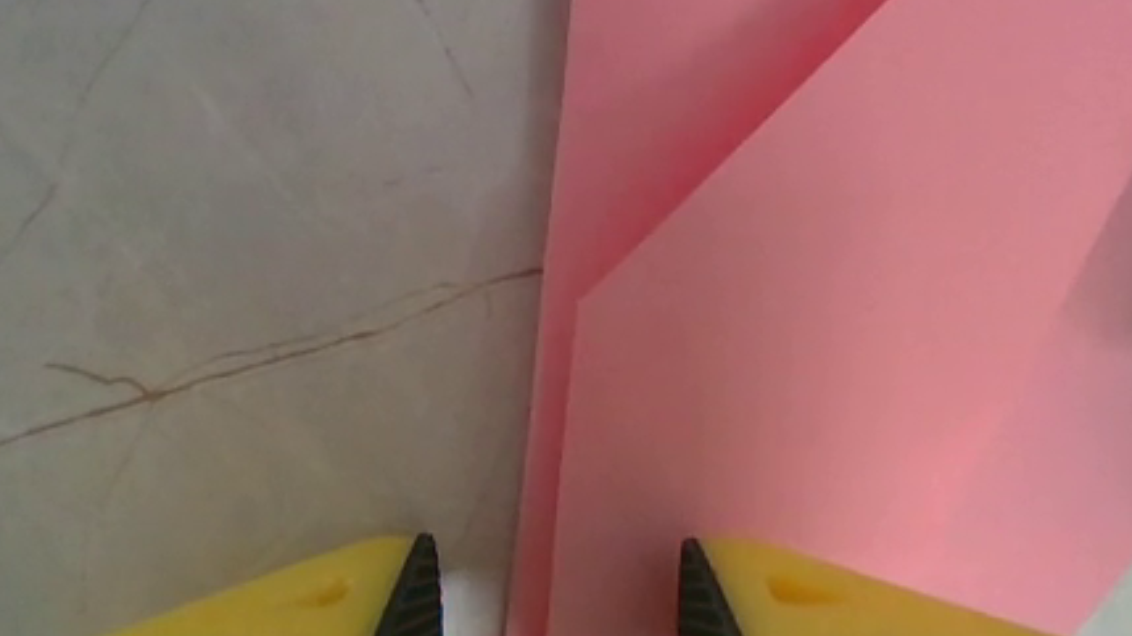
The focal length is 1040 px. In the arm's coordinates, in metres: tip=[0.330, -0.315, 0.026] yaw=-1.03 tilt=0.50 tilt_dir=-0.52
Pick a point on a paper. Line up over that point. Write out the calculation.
Paper: at (890, 333)
Where the gripper would land: (539, 567)
Offset right in the image ≈ 0.039 m
Offset up in the image ≈ 0.017 m
Image right, in the arm's axes = (cos(yaw), sin(yaw)) = (cos(-1.03), sin(-1.03)) = (0.515, -0.857)
Image up, in the arm's axes = (-sin(yaw), cos(yaw)) = (0.857, 0.515)
Move = offset right × image right + offset up × image up = 0.039 × (0.515, -0.857) + 0.017 × (0.857, 0.515) = (0.035, -0.025) m
Target = tip + move = (0.330, -0.315) + (0.035, -0.025) = (0.365, -0.340) m
Distance to move = √(0.035² + (-0.025)²) = 0.043 m
Already lined up (within 0.02 m)? 0.043 ≥ 0.02, so no
